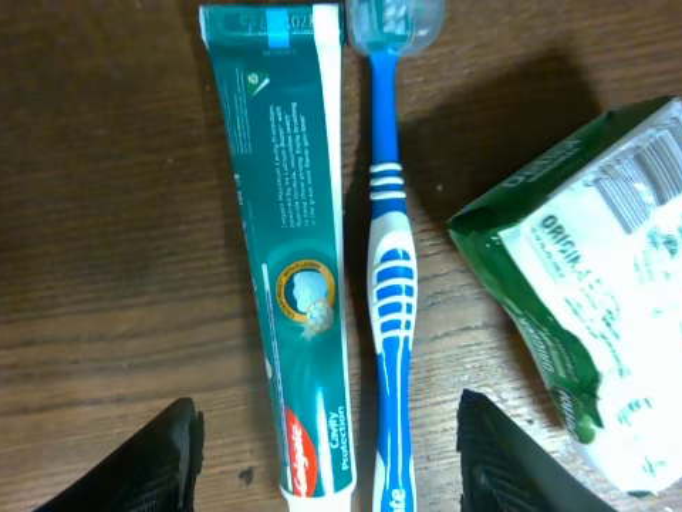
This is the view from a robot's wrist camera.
How far must I translate sideways so my jaws align with the blue toothbrush at (395,26)? Use m. right: 0.020
Should the arm shift up or down, in the image from its camera, to be aimed at the blue toothbrush at (395,26)? up
pointing at the toothpaste tube at (273,44): required horizontal and vertical move
Use m. left: 0.009 / up: 0.071
Quick check: fingertips to the blue toothbrush at (395,26), along the approach axis, how far? Use m. Digits only. 0.051
Approach-axis distance from fingertips to the toothpaste tube at (273,44), please. Use m. Digits only. 0.049
